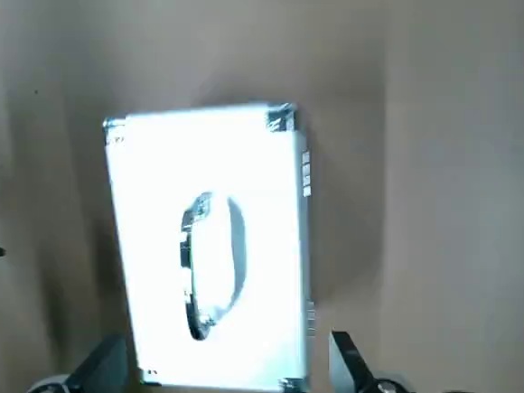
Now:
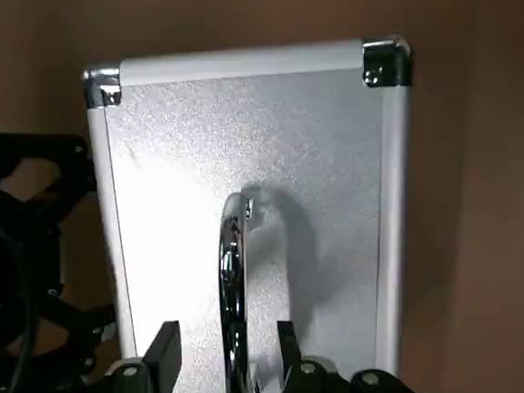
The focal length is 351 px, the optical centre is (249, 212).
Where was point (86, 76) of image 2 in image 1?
[104, 124]
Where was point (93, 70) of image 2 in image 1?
[109, 121]
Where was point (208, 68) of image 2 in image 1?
[177, 120]
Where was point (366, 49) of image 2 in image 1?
[269, 108]
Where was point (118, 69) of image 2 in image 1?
[125, 120]
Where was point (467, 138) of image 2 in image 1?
[386, 151]
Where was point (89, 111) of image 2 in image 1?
[106, 147]
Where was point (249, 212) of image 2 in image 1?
[205, 208]
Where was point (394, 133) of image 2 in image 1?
[290, 158]
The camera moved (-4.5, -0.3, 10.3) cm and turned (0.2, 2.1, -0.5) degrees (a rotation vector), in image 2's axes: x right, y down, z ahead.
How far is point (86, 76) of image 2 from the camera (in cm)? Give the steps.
In image 1: (104, 124)
Lens distortion: small
Corrected for the turn = (104, 124) rotated by (-0.2, -2.1, 0.5) degrees = (90, 123)
Disparity in y = 123 - 76 = 47 px
Pixels from centre = 123 - 212 = -89 px
Depth = (focal length * move down - pixels from centre * move ahead) / disparity = (351 * (-0.3) - (-89) * 10.3) / 47 = (-105.3 - (-916.7)) / 47 = 811.4 / 47 = 17.3 cm
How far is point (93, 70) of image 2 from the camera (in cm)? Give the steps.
In image 1: (109, 121)
Lens distortion: small
Corrected for the turn = (109, 121) rotated by (-0.2, -2.1, 0.5) degrees = (95, 120)
Disparity in y = 120 - 70 = 50 px
Pixels from centre = 120 - 212 = -92 px
Depth = (focal length * move down - pixels from centre * move ahead) / disparity = (351 * (-0.3) - (-92) * 10.3) / 50 = (-105.3 - (-947.6)) / 50 = 842.3 / 50 = 16.8 cm
